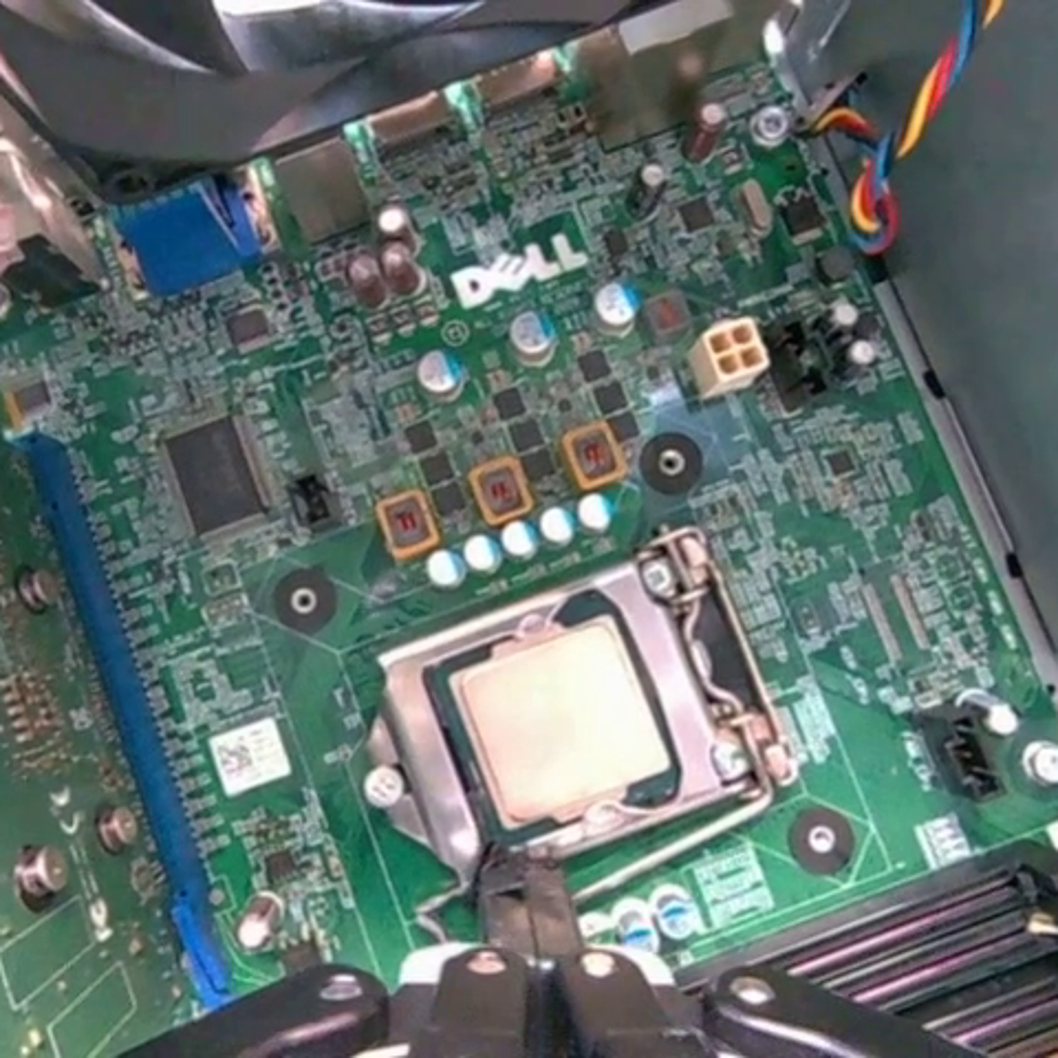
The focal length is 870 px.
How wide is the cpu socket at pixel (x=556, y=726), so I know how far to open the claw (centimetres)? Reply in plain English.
The real width of the cpu socket at pixel (x=556, y=726) is roughly 6.0 cm.
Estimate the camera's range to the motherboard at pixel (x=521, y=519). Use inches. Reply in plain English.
Seen from the camera, the motherboard at pixel (x=521, y=519) lies at a depth of 6.6 in.
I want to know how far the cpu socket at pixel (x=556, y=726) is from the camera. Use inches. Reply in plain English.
The depth of the cpu socket at pixel (x=556, y=726) is 6.3 in.
